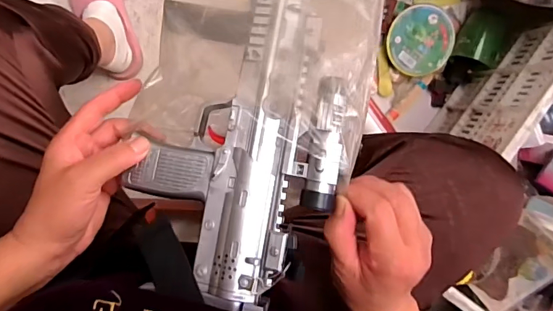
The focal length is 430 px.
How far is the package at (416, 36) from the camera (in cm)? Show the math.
Opposite edges: (420, 4), (420, 77)
Physical size ≈ 14.6 cm
Size in the image = 77 - 4 = 73 px
Distance = focal length × physical size / size in the image = 430 × 14.6 / 73 = 86.0 cm
